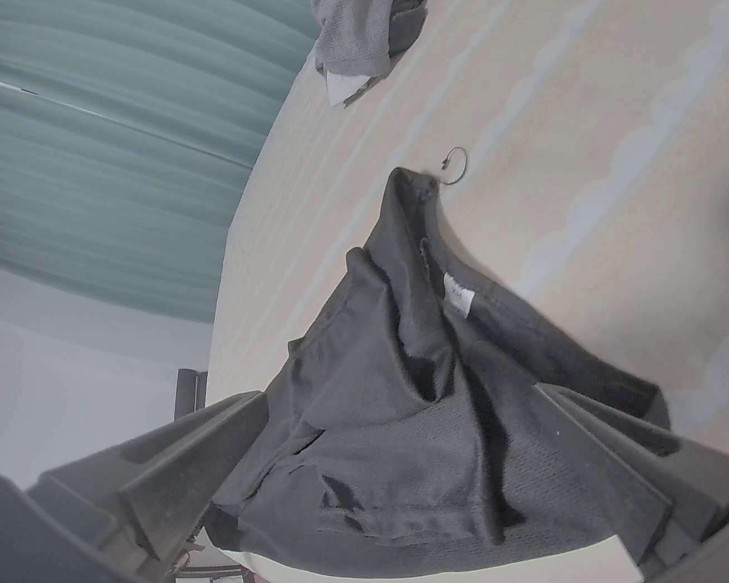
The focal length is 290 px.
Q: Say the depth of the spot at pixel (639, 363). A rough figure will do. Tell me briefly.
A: The spot at pixel (639, 363) sits about 69 mm away.
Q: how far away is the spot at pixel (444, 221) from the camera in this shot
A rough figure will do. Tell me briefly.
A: Around 162 mm.
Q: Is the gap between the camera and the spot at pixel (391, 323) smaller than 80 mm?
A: No
